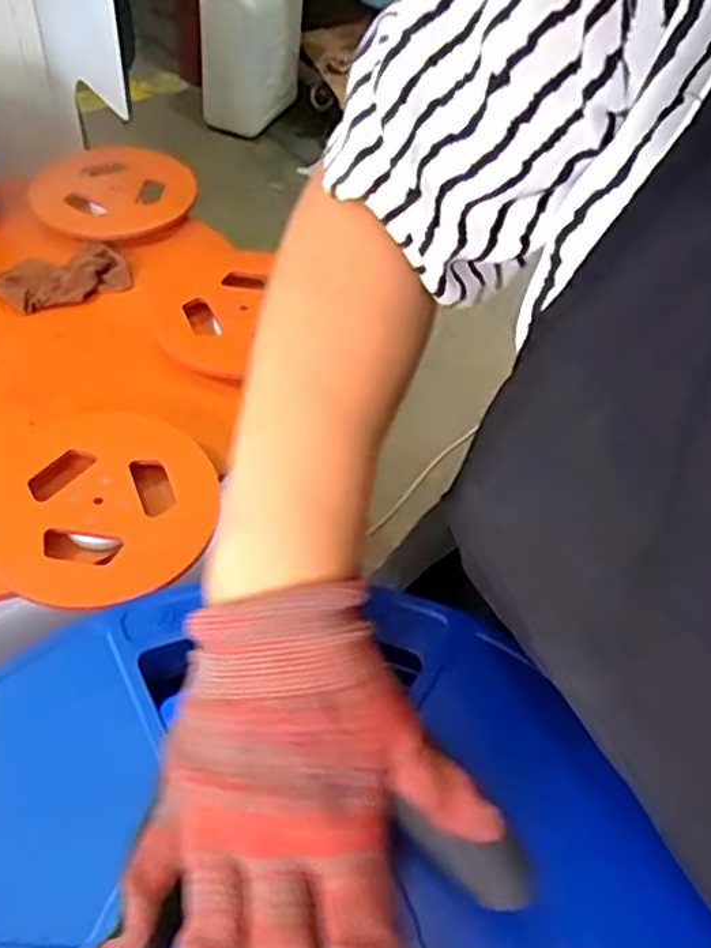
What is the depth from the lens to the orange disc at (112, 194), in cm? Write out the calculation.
Edge pixels: (28, 204), (197, 183)
Real span across the line of sight ≈ 28.4 cm
Span in pixels = √((197 − 28)² + (204 − 183)²) = 170 px
Focal length ≈ 770 px
Depth = focal length × real span / span in pixels = 770 × 28.4 / 170 = 128.6 cm
